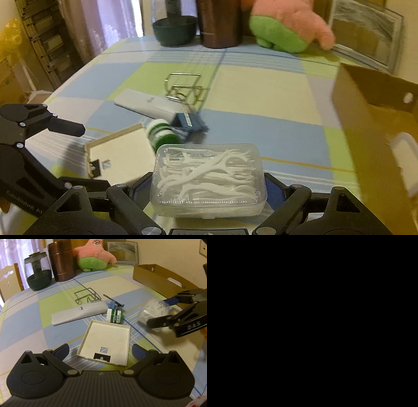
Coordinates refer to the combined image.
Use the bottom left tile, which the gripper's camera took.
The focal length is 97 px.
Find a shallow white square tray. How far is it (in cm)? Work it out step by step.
Pixel: (107, 339)
Edge pixels: (83, 338), (129, 346)
Apparent size = √((129 - 83)² + (346 - 338)²) = 47 px
Physical size ≈ 8.8 cm
Distance = focal length · physical size / apparent size = 97 · 8.8 / 47 = 18.2 cm
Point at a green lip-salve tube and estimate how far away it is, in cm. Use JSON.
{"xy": [114, 316], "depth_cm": 19.5}
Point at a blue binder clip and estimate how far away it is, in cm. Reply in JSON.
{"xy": [115, 305], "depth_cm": 21.3}
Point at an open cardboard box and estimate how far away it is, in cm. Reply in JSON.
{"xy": [159, 277], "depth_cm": 26.5}
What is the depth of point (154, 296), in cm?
28.7
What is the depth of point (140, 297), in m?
0.279
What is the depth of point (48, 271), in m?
0.342
